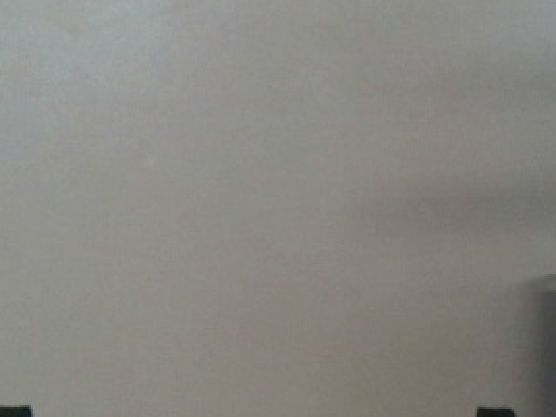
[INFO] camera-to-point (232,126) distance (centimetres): 57
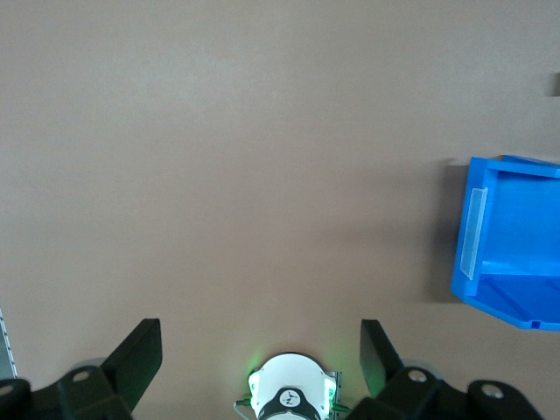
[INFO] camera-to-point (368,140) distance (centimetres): 59
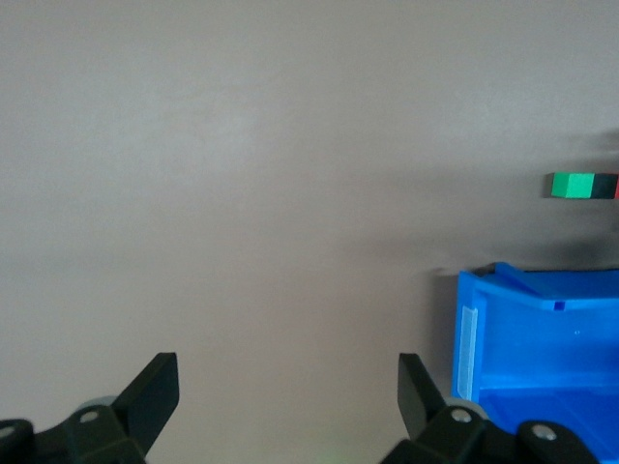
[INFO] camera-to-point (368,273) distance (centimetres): 59
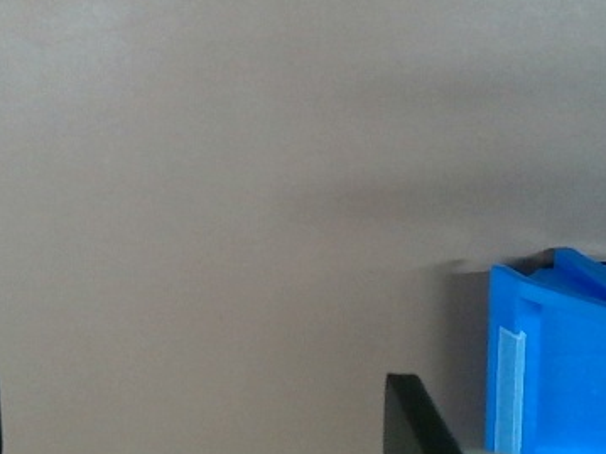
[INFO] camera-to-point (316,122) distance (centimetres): 57
